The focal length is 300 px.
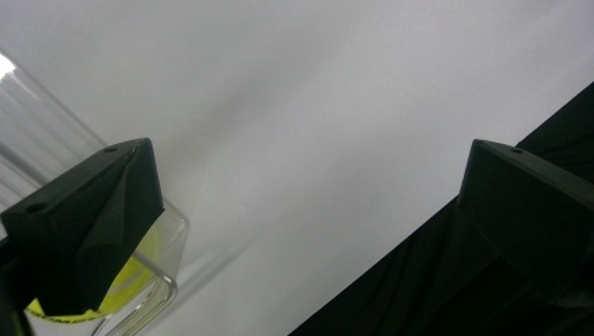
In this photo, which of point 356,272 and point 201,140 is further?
point 356,272

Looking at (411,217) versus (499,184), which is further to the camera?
(411,217)

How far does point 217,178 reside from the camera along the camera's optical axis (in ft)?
0.68

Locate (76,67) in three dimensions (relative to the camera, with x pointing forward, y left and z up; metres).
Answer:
(0.173, 0.126, 0.057)

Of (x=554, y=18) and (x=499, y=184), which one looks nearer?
(x=499, y=184)

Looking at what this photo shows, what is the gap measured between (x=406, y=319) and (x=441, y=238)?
0.10 meters

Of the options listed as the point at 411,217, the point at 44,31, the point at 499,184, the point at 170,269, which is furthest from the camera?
the point at 411,217

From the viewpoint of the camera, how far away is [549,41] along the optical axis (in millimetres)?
235

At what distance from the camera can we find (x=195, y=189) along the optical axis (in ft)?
0.67

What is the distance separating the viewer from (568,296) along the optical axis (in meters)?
0.06

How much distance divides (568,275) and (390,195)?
0.18 metres

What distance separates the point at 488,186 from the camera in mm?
81

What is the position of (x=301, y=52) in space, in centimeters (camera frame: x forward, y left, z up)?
(19.7, -0.4, 7.5)

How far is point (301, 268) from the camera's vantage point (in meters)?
0.24

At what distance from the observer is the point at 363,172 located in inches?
9.02

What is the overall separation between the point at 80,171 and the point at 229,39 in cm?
14.4

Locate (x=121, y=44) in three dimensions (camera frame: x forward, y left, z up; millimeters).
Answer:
(175, 101, 72)

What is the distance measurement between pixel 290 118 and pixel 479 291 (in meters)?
0.26

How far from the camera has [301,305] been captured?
24.7 cm

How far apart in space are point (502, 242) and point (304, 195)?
15.3cm

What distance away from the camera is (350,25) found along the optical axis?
7.87 inches

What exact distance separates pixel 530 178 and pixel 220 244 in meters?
0.19

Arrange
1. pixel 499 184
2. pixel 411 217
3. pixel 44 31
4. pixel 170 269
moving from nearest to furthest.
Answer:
pixel 499 184 → pixel 44 31 → pixel 170 269 → pixel 411 217
